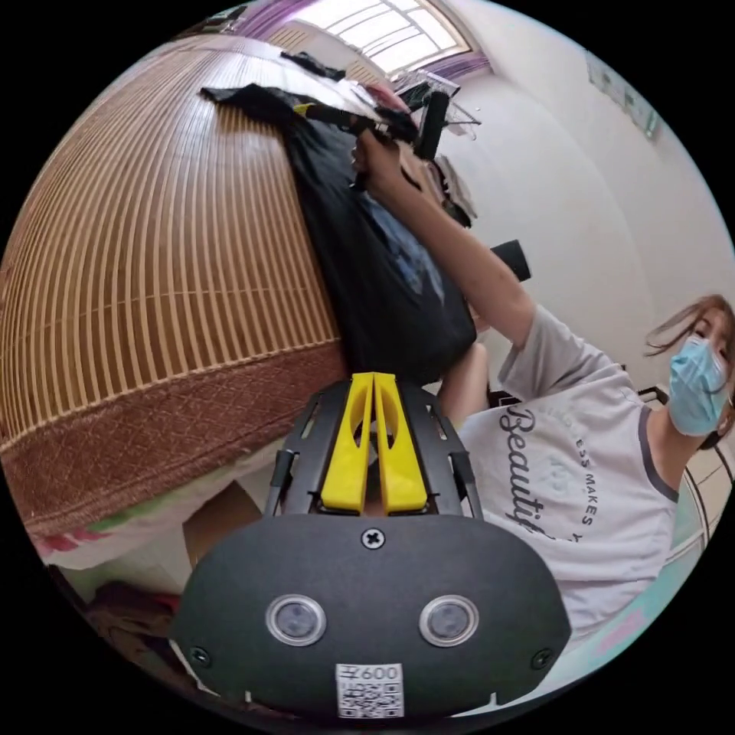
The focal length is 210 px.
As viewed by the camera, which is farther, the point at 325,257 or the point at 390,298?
the point at 390,298

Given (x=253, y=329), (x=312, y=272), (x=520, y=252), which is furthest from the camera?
(x=520, y=252)

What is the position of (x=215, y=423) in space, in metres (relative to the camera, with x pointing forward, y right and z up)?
(0.153, -0.135, -0.041)

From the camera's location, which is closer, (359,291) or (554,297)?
(359,291)

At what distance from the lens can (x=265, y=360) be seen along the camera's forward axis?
20.3 cm

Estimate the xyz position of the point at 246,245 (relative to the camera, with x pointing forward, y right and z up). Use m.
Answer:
(0.192, -0.143, 0.146)

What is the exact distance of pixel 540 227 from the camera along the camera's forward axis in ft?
8.09

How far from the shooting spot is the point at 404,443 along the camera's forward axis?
0.08 meters

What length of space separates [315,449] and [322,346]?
0.21 meters

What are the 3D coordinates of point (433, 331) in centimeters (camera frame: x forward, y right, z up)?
(52.3, 15.2, 11.1)

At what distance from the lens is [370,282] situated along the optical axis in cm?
35.5

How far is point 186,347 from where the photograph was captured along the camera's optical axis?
0.14 m

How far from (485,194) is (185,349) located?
4.68 m

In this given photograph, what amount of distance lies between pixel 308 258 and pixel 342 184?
0.826 feet

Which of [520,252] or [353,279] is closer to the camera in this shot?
[353,279]

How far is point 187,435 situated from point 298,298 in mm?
195

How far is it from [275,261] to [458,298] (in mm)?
750

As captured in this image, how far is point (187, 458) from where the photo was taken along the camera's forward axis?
0.13m

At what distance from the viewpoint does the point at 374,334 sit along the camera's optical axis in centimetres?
34.0

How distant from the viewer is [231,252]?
0.18 m

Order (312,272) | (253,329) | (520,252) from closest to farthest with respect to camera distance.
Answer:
(253,329) → (312,272) → (520,252)

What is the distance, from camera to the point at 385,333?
0.36m

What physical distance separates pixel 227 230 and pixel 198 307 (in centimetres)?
10.0
